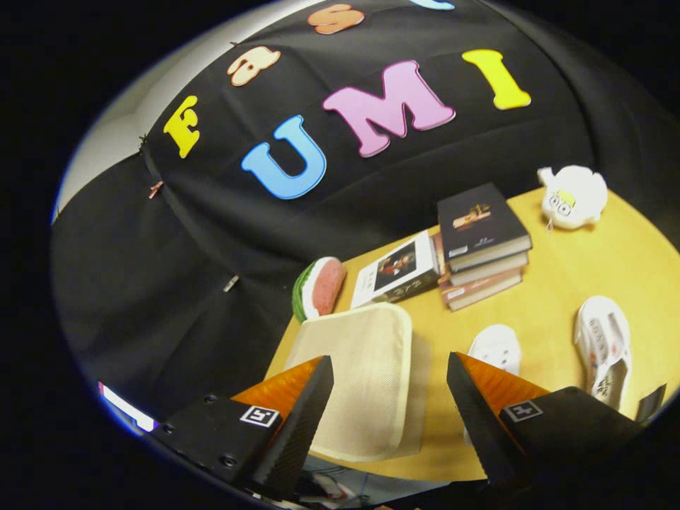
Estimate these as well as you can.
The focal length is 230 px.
### Estimate how far from the lens pixel column 508, row 390 is. Roughly is fine. Tell me briefly.
7 centimeters or so.

### distance camera pixel column 219, row 220
Roughly is fine. Tell me briefly.
It's roughly 96 centimeters from the lens.

### Taking depth into account, what's the distance between pixel column 508, row 390 and pixel column 440, row 343? Roughly is fine. Tell me briefly.
Around 37 centimeters, point to point.

### Camera-to-pixel column 440, row 343 range? Roughly is fine. Tell me briefly.
I'd estimate 40 centimeters.

### From the camera's point of view, which is nearer: pixel column 494, row 373 or pixel column 326, row 105? Tell me briefly.
The nearer one is pixel column 494, row 373.

